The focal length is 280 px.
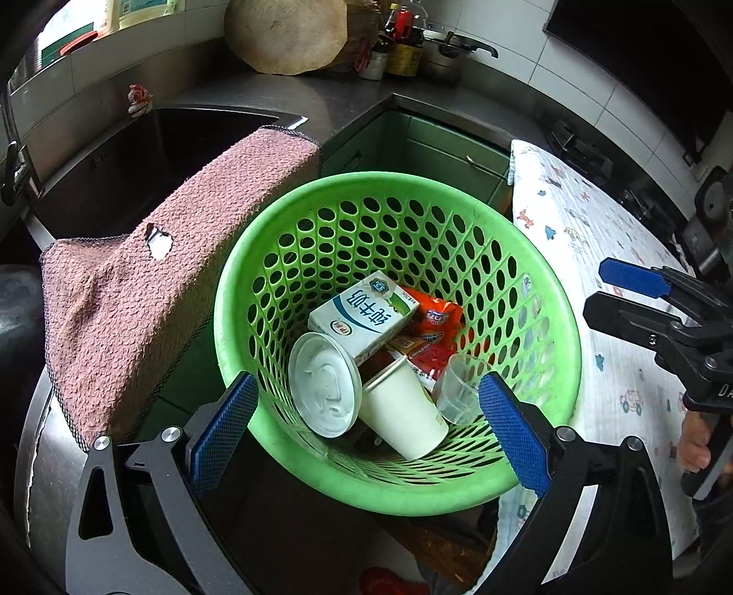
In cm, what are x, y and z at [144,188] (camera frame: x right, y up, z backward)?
(-47.0, 22.3, -42.0)

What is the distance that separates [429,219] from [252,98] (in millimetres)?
414

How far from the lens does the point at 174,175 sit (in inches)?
18.67

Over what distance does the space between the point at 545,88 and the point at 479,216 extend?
1.009m

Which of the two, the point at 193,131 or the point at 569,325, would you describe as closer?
the point at 569,325

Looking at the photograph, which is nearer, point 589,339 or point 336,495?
point 336,495

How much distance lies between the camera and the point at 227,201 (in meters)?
0.228

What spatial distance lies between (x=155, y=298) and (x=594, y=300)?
269 millimetres

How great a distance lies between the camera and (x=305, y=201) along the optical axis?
0.212 meters

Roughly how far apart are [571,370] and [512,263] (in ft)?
0.398

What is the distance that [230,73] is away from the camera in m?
0.504

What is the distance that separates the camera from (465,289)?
0.307 meters

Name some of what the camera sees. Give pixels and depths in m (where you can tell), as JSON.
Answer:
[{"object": "green perforated basket", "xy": [540, 284], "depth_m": 0.223}, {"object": "printed white cloth", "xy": [609, 284]}, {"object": "clear plastic cup", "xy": [459, 389]}, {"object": "round white lid", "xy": [320, 385], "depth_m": 0.218}, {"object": "pink towel", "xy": [150, 294], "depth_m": 0.163}, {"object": "white paper cup", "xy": [402, 413], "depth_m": 0.221}]

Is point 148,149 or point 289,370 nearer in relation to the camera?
point 289,370

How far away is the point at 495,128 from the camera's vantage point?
0.530 metres

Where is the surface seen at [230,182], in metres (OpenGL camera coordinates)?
(-0.138, 0.113, -0.242)

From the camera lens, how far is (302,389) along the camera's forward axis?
0.736ft

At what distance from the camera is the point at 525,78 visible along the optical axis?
2.301 feet
